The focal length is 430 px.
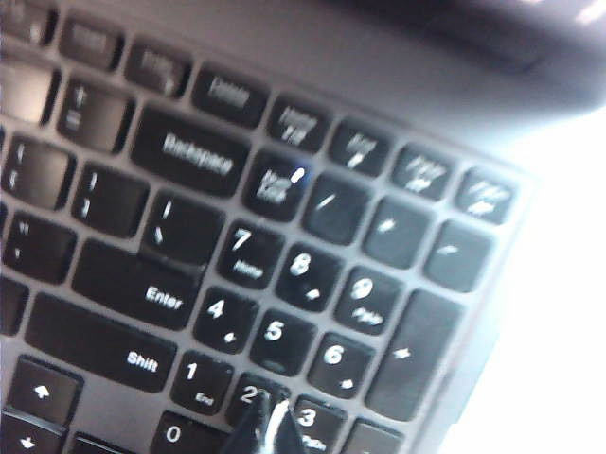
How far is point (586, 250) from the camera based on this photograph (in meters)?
0.102

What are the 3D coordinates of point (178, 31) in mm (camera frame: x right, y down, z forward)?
(-30, -44, 99)

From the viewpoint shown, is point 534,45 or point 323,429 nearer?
point 534,45

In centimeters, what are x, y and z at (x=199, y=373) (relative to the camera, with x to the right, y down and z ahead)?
(-2.8, 3.8, 11.2)

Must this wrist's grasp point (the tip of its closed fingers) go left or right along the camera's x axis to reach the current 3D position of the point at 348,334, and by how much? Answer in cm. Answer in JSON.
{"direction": "right", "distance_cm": 1.9}

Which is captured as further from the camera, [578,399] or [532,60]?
[578,399]

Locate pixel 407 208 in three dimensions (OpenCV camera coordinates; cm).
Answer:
(2.3, -0.4, 10.2)

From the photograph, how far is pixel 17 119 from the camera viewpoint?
0.104 meters

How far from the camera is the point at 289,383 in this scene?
0.111 m

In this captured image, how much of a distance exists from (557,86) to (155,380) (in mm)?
120

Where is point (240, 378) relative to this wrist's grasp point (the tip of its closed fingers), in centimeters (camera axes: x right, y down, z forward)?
(-0.8, 0.2, 1.5)

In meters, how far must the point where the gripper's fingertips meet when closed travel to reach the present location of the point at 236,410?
0.023

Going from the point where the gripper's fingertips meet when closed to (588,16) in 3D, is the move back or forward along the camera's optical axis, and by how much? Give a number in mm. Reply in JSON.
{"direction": "back", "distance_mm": 20}

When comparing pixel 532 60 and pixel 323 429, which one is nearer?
pixel 532 60

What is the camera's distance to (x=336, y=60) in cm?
9.7

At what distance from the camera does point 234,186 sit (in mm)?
104

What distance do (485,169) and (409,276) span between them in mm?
30

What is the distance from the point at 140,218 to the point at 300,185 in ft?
0.133

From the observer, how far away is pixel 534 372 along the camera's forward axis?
11.7cm

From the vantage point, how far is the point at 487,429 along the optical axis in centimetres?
12.0

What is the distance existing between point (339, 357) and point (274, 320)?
0.062 feet

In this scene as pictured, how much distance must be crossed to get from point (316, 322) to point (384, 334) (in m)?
0.017

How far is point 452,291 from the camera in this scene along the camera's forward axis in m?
0.104

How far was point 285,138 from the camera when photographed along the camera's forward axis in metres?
0.101

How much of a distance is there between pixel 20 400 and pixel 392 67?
0.129m
